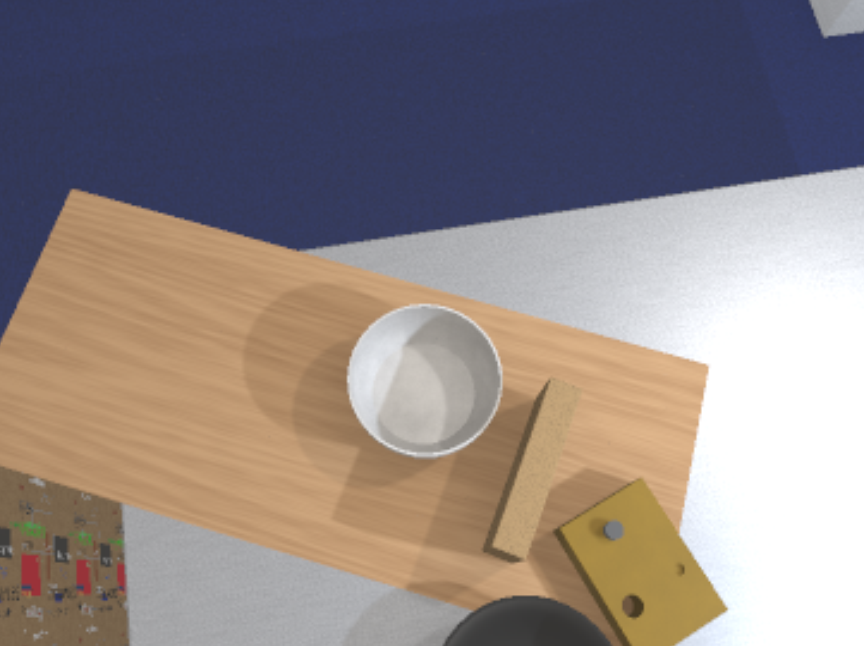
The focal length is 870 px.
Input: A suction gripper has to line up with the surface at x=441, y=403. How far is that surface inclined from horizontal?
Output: About 0 deg.
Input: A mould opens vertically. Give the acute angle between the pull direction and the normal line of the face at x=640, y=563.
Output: About 0 deg.
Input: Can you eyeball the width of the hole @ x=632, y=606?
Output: About 1.7 cm.
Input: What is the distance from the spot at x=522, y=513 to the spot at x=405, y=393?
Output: About 16.2 cm.
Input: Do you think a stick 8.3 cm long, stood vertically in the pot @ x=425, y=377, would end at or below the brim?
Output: No.
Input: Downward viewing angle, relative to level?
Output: About 73 deg.
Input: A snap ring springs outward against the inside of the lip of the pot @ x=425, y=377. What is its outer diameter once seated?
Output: About 12.2 cm.
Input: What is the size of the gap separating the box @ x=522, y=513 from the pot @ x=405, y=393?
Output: About 3.0 cm.
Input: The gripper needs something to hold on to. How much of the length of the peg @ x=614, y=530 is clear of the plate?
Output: About 0.9 cm.
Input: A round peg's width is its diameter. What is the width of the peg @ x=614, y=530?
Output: About 1.5 cm.
